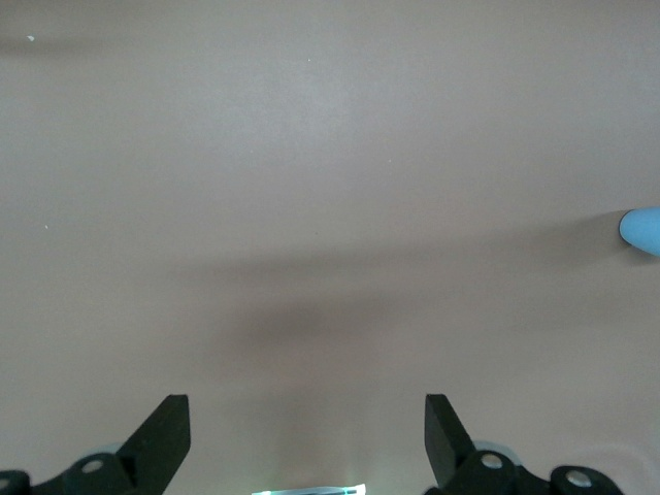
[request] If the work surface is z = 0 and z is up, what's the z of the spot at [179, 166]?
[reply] approximately 0.0 inches
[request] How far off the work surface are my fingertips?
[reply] approximately 17.1 inches
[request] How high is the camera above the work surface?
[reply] approximately 22.8 inches
